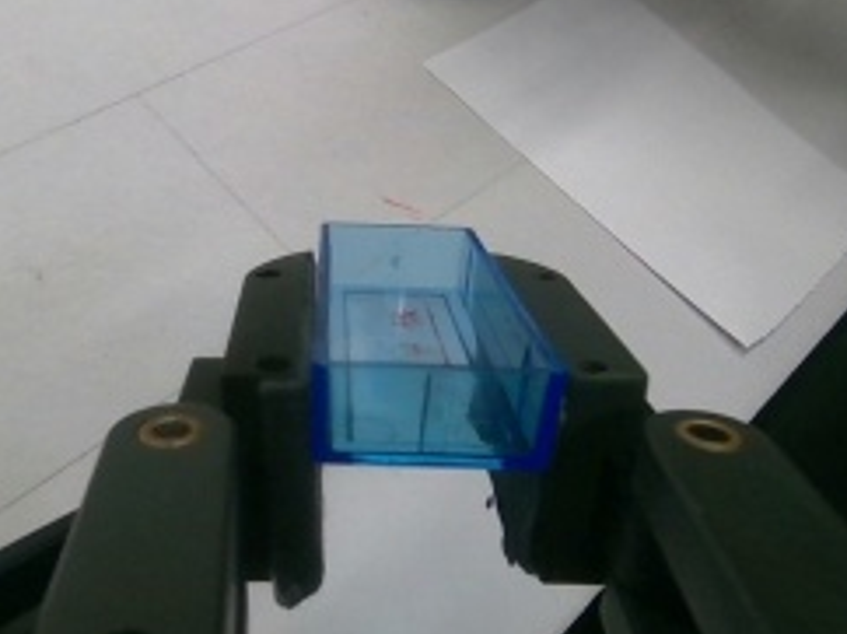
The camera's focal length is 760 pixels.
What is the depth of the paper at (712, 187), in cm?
27.7
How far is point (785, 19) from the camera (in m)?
0.32
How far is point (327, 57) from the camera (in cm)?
26.3
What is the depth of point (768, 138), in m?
0.29
